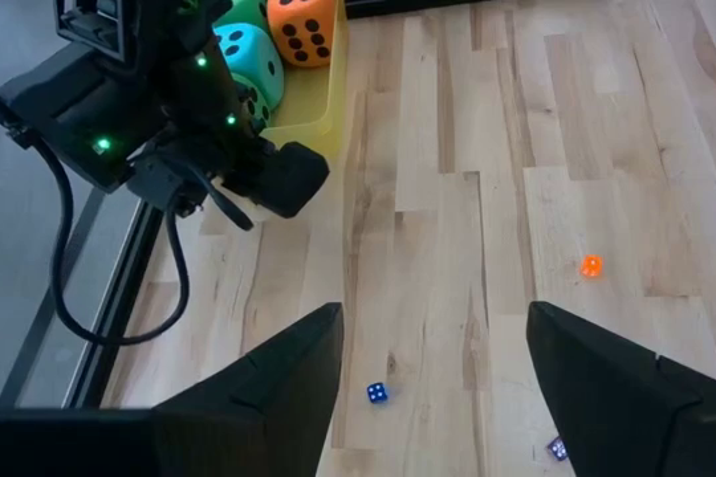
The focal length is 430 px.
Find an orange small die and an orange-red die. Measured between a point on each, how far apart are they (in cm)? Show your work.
Orange small die: at (590, 265), depth ≈ 37.1 cm
Orange-red die: at (313, 24), depth ≈ 51.1 cm
Gap in the image plane ≈ 38.8 cm
Depth gap = 51.1 - 37.1 = 14.0 cm
Distance = √(gap in the image plane² + depth gap²) = √(38.8² + 14.0²) = 41.2 cm
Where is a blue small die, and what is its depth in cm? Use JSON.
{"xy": [375, 390], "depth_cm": 35.0}
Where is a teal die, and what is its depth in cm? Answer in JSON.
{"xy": [245, 45], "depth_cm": 48.0}
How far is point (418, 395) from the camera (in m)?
0.354
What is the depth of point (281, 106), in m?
0.542
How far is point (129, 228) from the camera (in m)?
0.473
